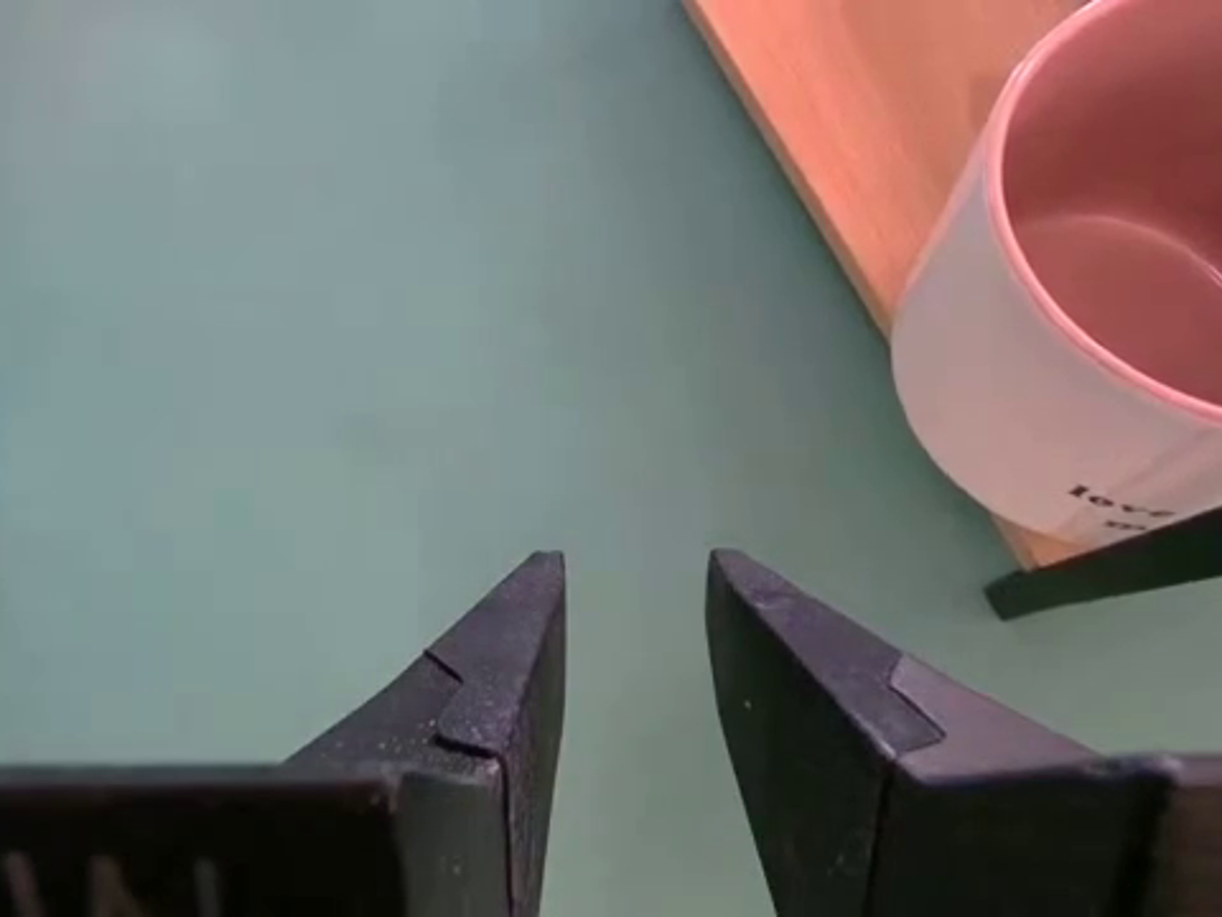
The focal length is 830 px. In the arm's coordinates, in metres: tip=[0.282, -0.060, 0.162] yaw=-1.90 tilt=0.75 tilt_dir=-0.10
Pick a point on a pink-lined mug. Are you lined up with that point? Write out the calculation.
Pink-lined mug: at (1144, 334)
Where the gripper would land if lowered vertically: (722, 699)
Gap right in the picture ≈ 0.118 m
Gap up in the picture ≈ 0.085 m
Picture right, in the arm's axes = (cos(yaw), sin(yaw)) = (cos(-1.90), sin(-1.90)) = (-0.323, -0.946)
Picture up, in the arm's axes = (-sin(yaw), cos(yaw)) = (0.946, -0.323)
Move = gap right × picture right + gap up × picture up = 0.118 × (-0.323, -0.946) + 0.085 × (0.946, -0.323) = (0.042, -0.139) m
Target = tip + move = (0.282, -0.060) + (0.042, -0.139) = (0.324, -0.199) m
Distance to move = √(0.042² + (-0.139)²) = 0.145 m
Lined up (within 0.02 m)? 0.145 ≥ 0.02, so no
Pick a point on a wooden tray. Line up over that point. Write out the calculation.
Wooden tray: at (866, 77)
Where the gripper would land if lowered vertically: (722, 699)
Gap right in the picture ≈ 0.062 m
Gap up in the picture ≈ 0.191 m
Picture right, in the arm's axes = (cos(yaw), sin(yaw)) = (cos(-1.90), sin(-1.90)) = (-0.323, -0.946)
Picture up, in the arm's axes = (-sin(yaw), cos(yaw)) = (0.946, -0.323)
Move = gap right × picture right + gap up × picture up = 0.062 × (-0.323, -0.946) + 0.191 × (0.946, -0.323) = (0.161, -0.120) m
Target = tip + move = (0.282, -0.060) + (0.161, -0.120) = (0.443, -0.180) m
Distance to move = √(0.161² + (-0.120)²) = 0.201 m
Lined up before moving (within 0.02 m)? 0.201 ≥ 0.02, so no
